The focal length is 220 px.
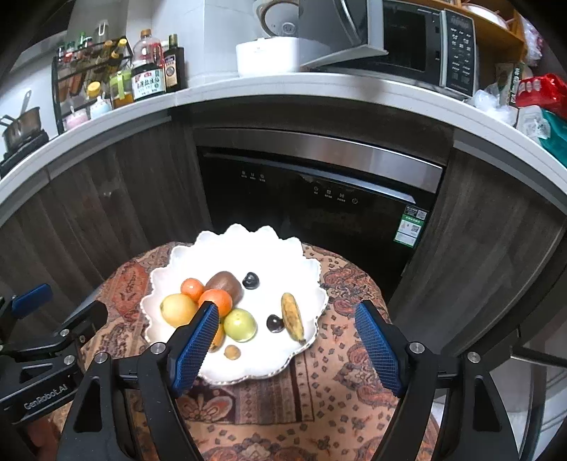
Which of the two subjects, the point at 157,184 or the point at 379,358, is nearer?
the point at 379,358

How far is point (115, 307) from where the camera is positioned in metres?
0.331

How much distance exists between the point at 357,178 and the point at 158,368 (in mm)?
410

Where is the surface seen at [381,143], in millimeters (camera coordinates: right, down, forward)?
(164, -150, 325)

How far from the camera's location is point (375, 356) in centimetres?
8.2

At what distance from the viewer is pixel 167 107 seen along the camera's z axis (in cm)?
44.7

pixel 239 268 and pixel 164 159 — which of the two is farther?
pixel 164 159

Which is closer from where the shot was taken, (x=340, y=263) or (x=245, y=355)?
(x=245, y=355)

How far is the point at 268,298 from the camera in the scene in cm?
35.7

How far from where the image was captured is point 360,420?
0.192 meters

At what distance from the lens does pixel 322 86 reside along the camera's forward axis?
29.2 cm

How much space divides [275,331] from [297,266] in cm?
11.4

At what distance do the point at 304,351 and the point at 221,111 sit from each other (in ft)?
1.704

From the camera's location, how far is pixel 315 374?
256 millimetres

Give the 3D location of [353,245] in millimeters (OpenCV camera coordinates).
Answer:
(156, 33, 474)

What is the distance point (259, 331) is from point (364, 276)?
0.736 feet

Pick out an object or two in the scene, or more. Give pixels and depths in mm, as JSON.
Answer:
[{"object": "plate", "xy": [269, 248], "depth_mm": 400}]

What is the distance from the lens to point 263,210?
0.563m
